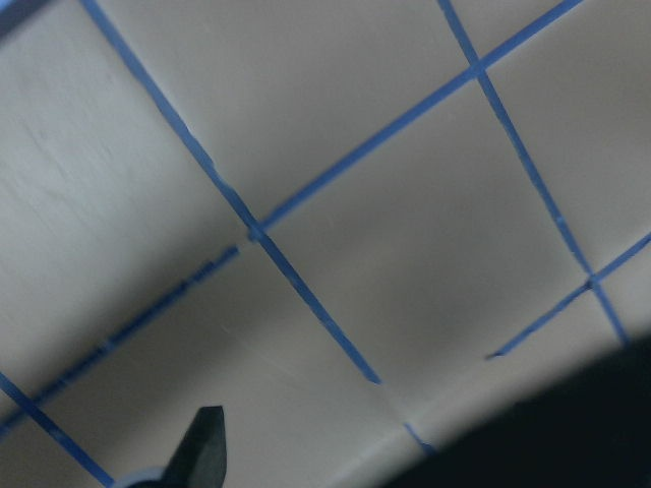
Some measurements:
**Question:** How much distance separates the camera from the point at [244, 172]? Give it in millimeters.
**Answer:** 390 mm

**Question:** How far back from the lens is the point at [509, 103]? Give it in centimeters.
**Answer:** 42.7 cm

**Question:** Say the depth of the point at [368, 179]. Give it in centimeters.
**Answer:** 41.3 cm

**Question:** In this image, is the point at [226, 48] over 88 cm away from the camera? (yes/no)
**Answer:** no

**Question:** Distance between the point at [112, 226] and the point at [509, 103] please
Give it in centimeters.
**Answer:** 35.8 cm

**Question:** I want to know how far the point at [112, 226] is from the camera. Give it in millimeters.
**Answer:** 377 mm

